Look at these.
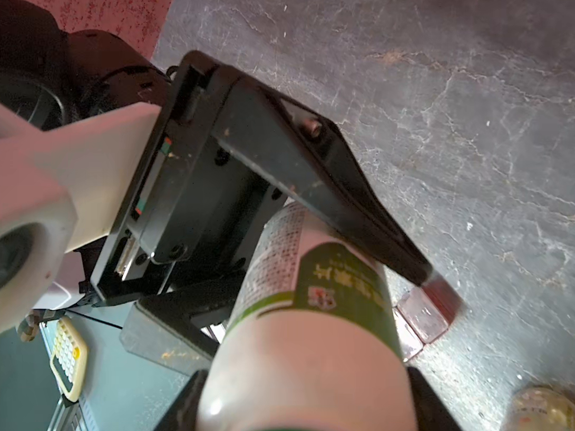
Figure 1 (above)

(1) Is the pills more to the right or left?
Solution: Right
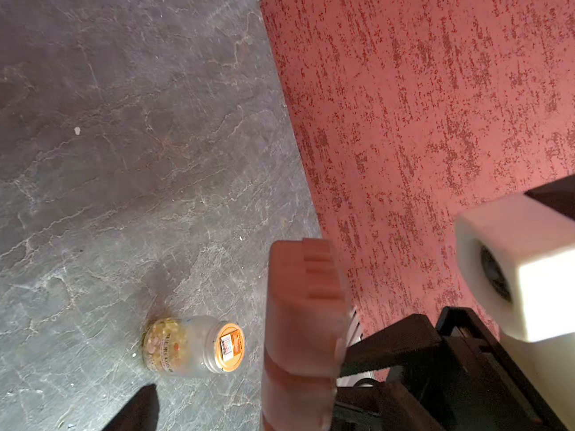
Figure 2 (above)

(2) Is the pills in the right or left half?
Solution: Left
